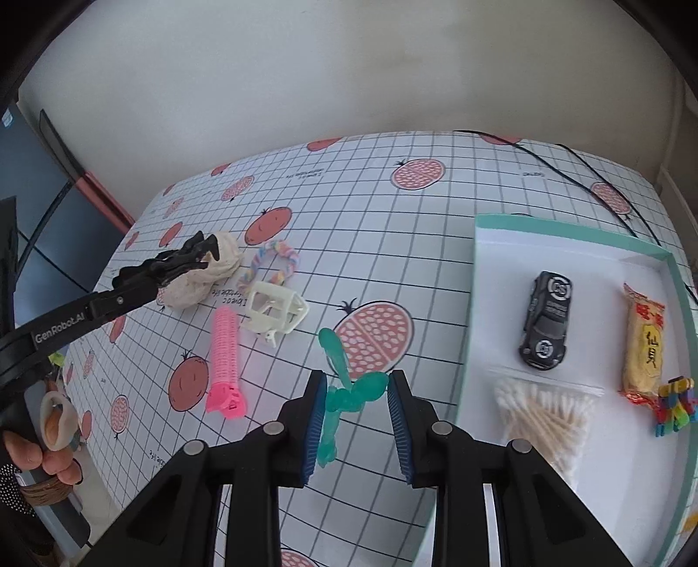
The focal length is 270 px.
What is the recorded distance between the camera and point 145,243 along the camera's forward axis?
0.495 m

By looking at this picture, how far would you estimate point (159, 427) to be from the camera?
22.7 cm

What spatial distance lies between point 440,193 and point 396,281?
0.405 ft

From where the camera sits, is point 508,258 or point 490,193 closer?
point 508,258

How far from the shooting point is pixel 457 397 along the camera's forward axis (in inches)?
6.57

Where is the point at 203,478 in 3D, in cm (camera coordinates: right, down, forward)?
(-4.0, 4.6, 5.3)

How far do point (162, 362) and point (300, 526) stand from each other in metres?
0.256

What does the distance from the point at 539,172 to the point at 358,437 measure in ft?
1.144

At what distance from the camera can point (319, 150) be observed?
0.396 metres

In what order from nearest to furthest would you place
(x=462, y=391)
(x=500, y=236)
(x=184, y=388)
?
1. (x=462, y=391)
2. (x=500, y=236)
3. (x=184, y=388)

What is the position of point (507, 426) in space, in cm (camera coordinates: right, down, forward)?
(8.6, 6.7, 12.3)

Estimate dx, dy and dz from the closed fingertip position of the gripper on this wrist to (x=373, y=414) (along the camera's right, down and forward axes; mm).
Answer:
(13, 38, 49)

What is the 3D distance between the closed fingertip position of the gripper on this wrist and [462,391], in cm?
6.3

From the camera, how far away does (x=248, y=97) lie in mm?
424

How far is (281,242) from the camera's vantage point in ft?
0.904

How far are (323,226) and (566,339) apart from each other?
10.33 inches

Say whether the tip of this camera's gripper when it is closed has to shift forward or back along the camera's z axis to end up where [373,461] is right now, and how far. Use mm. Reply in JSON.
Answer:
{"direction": "forward", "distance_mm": 33}

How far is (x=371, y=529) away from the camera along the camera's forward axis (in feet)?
0.447

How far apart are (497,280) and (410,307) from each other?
0.248 feet

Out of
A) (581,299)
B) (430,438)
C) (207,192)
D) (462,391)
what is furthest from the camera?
(207,192)

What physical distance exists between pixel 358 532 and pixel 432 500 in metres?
0.056

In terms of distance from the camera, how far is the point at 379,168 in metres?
0.318

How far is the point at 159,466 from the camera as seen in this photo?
0.201 meters

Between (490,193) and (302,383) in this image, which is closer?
(302,383)

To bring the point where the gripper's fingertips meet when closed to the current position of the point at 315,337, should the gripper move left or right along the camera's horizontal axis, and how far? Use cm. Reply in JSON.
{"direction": "left", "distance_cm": 3.4}

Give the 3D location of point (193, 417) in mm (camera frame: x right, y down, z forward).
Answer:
(-162, 110, 221)

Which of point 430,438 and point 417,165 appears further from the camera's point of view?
point 417,165
